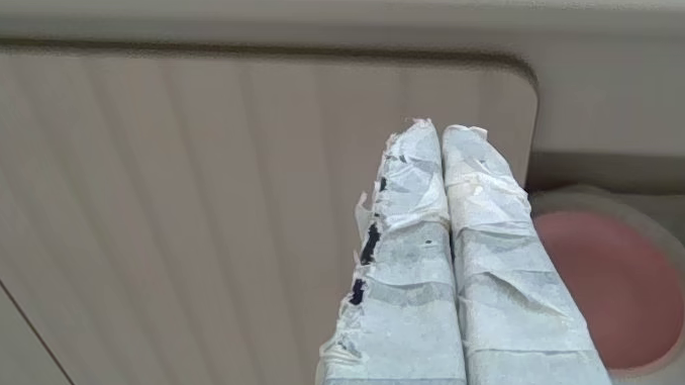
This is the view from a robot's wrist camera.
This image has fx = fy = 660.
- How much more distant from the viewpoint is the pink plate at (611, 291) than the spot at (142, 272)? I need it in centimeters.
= 18.9
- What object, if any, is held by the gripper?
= Nothing
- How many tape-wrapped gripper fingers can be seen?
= Two
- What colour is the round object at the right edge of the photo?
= Pink
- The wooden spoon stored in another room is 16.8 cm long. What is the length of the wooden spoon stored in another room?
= 16.8 cm
